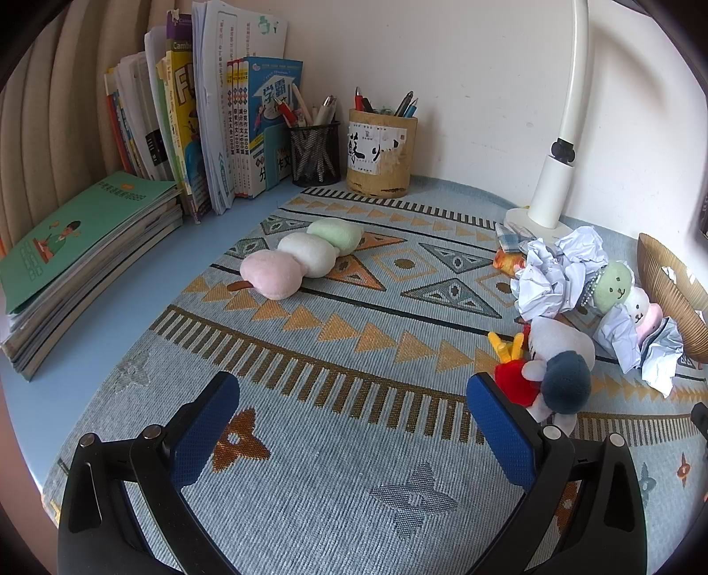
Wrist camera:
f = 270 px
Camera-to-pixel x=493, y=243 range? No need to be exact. about 29 centimeters
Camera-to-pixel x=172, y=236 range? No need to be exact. about 29 centimeters
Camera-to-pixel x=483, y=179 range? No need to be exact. about 38 centimeters
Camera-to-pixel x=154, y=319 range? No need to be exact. about 18 centimeters
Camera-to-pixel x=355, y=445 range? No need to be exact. about 13 centimeters
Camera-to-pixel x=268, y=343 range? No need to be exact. about 18 centimeters
